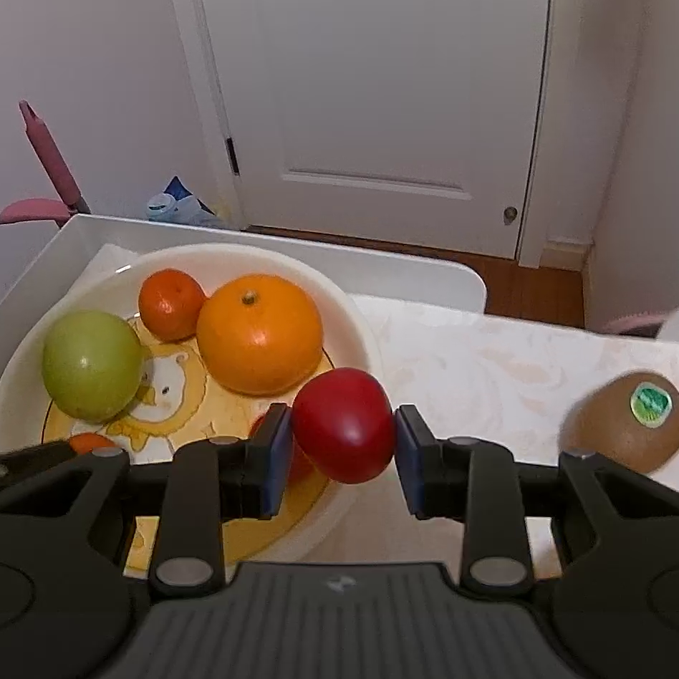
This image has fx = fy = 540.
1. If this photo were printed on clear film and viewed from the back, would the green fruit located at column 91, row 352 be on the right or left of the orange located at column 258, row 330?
Right.
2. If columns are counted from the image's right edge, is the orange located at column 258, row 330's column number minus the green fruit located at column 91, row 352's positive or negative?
Negative.
